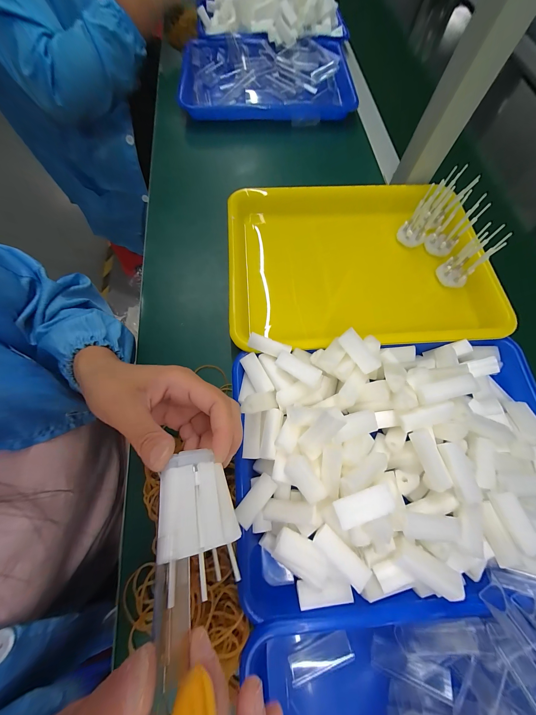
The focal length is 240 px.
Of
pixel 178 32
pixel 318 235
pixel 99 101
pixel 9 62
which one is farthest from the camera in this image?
pixel 178 32

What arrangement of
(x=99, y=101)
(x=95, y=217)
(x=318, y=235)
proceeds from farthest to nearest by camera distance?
(x=95, y=217)
(x=99, y=101)
(x=318, y=235)

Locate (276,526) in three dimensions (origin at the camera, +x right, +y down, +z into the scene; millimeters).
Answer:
(8, 158, 229)

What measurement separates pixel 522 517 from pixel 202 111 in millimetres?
718

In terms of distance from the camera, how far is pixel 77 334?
231 mm

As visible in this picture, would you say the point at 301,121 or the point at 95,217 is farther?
the point at 95,217

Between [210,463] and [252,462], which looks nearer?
[210,463]

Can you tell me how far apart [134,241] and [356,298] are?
910mm

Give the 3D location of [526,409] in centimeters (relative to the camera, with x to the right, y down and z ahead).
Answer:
(26.8, 5.4, 25.4)

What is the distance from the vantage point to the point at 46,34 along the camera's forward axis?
466 mm

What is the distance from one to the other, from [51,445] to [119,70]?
735mm

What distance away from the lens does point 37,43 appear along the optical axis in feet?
1.515

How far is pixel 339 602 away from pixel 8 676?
0.243 metres

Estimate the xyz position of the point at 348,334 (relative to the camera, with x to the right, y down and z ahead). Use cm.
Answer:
(8.0, -2.3, 24.3)

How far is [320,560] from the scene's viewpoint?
7.92 inches

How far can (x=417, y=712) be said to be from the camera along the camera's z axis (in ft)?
0.615

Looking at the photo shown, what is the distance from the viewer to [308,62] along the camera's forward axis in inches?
19.55

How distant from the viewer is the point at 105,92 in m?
0.530

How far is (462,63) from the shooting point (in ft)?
0.878

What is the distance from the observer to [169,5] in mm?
528

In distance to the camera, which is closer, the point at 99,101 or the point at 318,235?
the point at 318,235

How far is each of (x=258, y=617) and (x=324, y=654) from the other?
6.8 cm

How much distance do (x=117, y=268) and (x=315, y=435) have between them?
143.2 cm
